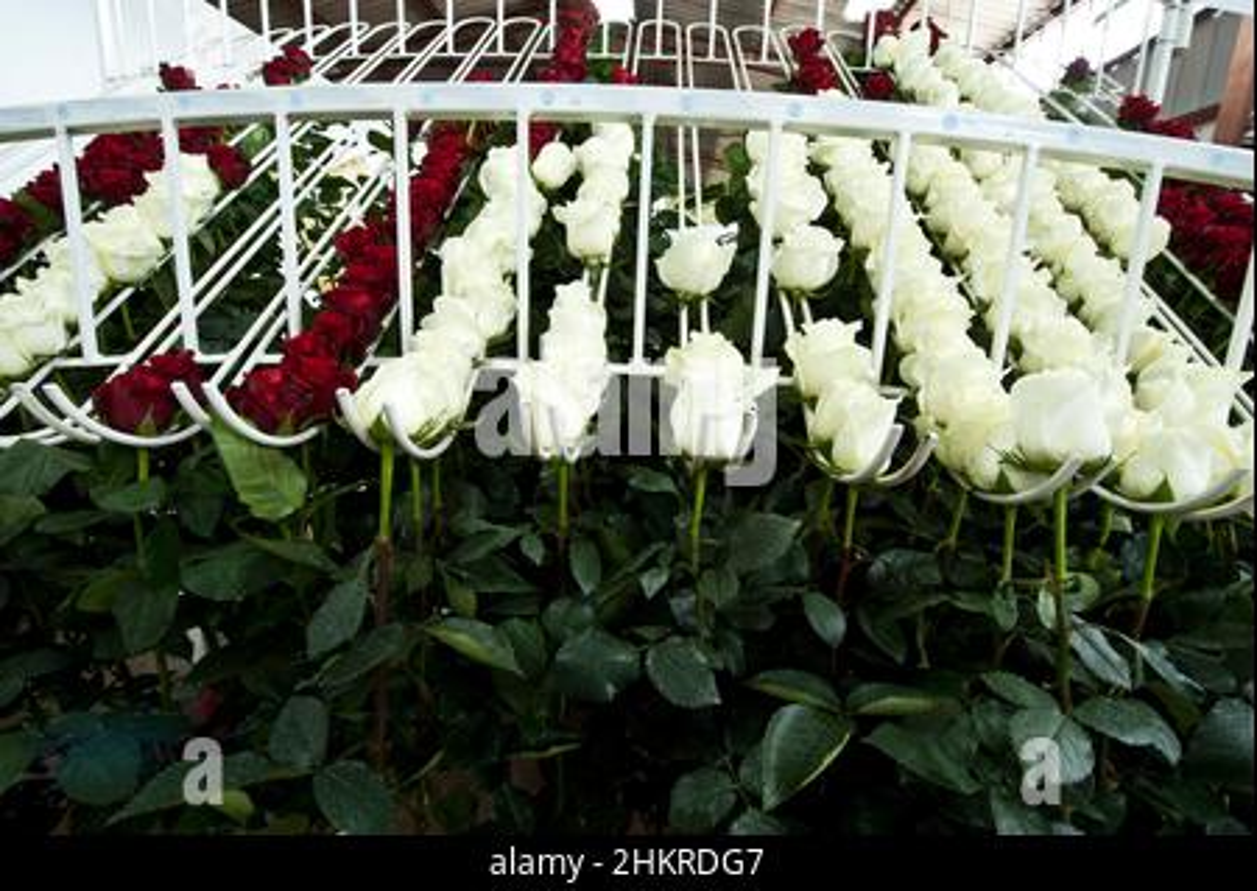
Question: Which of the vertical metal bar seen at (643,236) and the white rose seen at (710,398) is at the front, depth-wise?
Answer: I'd say the white rose.

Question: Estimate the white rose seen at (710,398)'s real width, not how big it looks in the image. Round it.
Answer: About 2 inches across.

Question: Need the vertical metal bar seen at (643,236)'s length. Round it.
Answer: I'd guess 6 inches.

